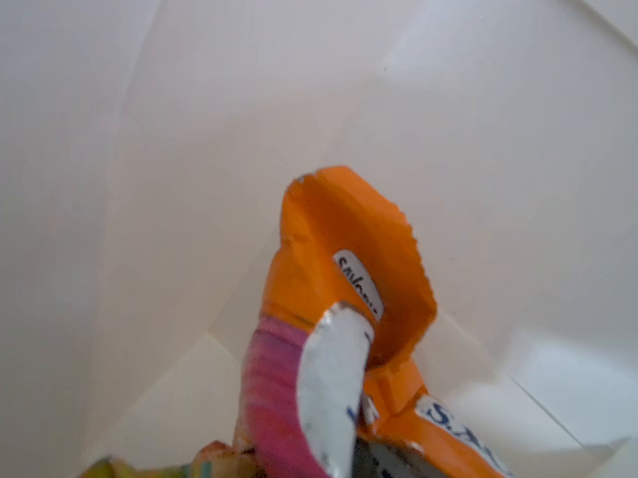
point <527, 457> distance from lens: 14.5 cm
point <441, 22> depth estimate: 16.8 cm
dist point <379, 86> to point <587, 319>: 13.3 cm
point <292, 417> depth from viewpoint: 7.4 cm
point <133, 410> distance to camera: 22.5 cm
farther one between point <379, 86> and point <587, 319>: point <379, 86>
